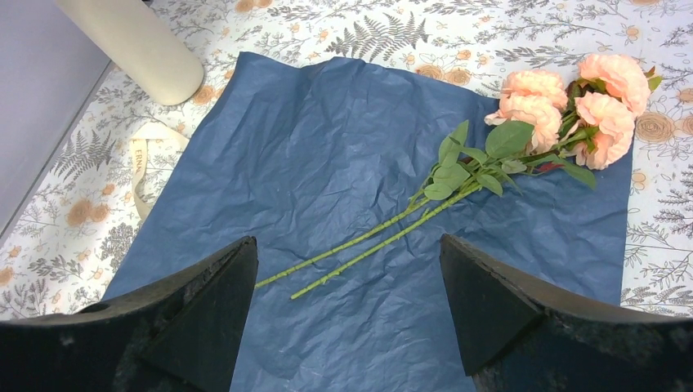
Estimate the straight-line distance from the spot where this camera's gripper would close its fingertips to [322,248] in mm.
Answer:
273

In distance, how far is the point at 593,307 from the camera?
73 mm

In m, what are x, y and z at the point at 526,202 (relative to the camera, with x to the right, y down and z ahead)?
(0.191, 0.003, 0.380)

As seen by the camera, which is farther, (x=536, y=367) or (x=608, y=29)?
(x=608, y=29)

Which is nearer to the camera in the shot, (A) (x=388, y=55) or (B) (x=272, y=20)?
(A) (x=388, y=55)

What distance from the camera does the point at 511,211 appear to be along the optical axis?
0.38 m

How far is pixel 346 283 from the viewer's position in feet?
1.29

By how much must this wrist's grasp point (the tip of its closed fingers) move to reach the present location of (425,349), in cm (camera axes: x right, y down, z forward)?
(7.5, 12.9, 19.6)

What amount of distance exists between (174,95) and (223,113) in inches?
4.55

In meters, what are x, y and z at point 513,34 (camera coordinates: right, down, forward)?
(0.221, -0.222, 0.472)

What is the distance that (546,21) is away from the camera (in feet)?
1.53

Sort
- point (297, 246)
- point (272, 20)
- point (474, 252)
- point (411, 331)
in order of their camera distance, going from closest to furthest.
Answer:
point (474, 252)
point (411, 331)
point (297, 246)
point (272, 20)

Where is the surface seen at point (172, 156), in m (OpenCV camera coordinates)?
(-0.272, -0.066, 0.539)

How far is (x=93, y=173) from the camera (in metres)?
0.57

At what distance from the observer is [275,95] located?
19.97 inches

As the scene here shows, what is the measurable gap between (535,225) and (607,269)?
0.242ft

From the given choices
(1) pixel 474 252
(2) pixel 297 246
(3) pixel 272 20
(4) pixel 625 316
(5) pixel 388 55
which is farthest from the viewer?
(3) pixel 272 20

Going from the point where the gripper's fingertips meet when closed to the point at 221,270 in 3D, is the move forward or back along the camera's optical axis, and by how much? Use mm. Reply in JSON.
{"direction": "back", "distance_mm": 42}

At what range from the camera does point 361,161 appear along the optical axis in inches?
16.37

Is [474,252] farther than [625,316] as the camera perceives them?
Yes

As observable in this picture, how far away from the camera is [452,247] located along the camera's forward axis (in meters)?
0.13

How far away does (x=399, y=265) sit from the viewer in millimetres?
386

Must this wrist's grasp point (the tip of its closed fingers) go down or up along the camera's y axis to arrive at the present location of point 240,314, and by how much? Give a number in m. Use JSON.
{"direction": "down", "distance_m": 0.023}

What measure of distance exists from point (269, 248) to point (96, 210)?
31.0cm

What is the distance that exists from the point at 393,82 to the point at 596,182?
0.25 meters

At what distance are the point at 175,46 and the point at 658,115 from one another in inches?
24.98

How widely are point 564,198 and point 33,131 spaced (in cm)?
87.5
